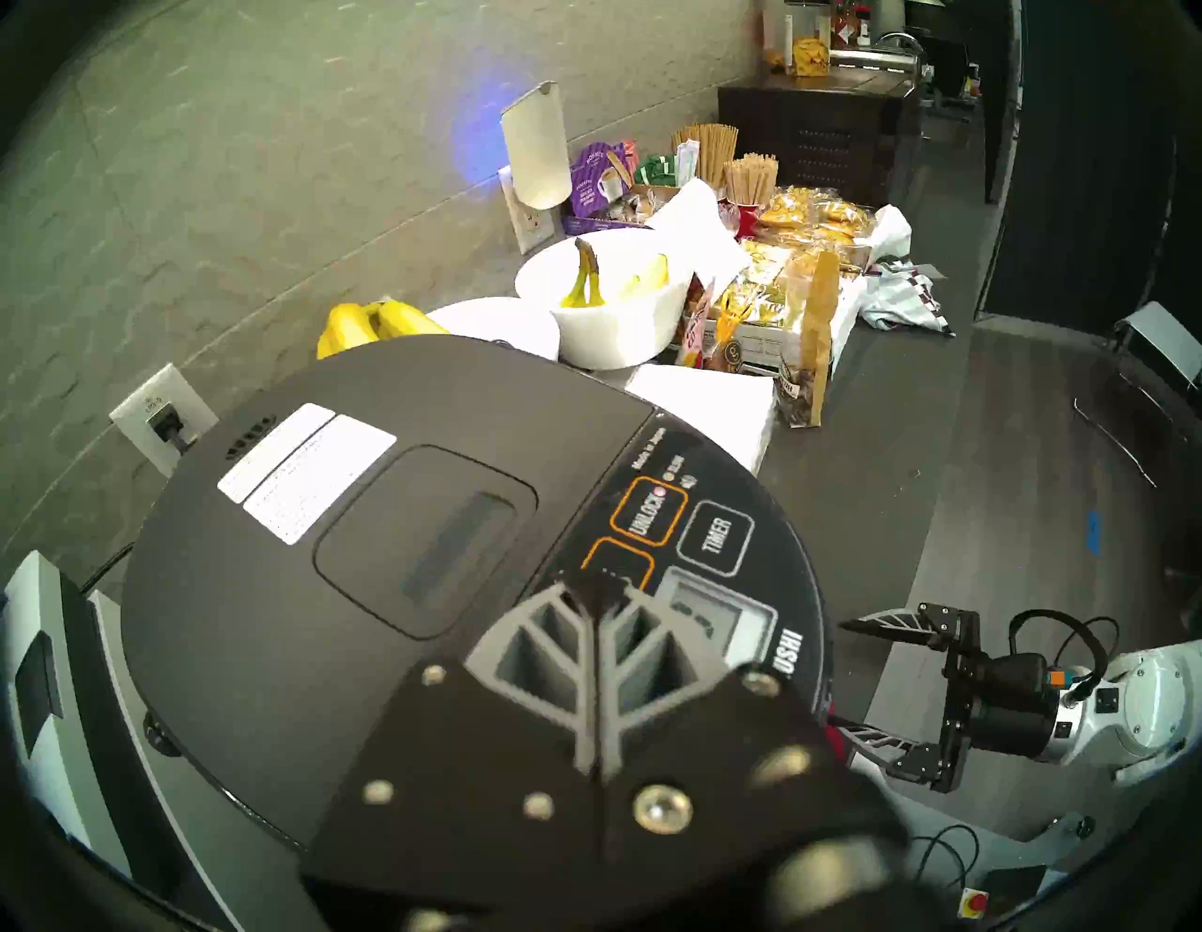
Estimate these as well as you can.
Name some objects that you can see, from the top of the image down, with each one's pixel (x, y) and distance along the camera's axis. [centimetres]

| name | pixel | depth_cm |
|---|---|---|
| wooden stir stick bundle | [718, 142] | 81.2 |
| wooden stir stick bundle | [750, 180] | 83.1 |
| packaged pastry | [790, 206] | 79.1 |
| packaged pastry | [852, 220] | 73.4 |
| purple box | [573, 225] | 67.7 |
| yellow banana | [655, 276] | 60.5 |
| yellow banana | [585, 291] | 49.6 |
| checkered cloth | [898, 293] | 69.7 |
| packaged pastry | [695, 311] | 58.0 |
| yellow banana | [396, 318] | 42.0 |
| yellow banana | [349, 325] | 39.6 |
| white bowl | [528, 327] | 48.4 |
| white bowl | [616, 334] | 51.8 |
| packaged pastry | [725, 354] | 62.2 |
| brown snack bag | [801, 382] | 55.6 |

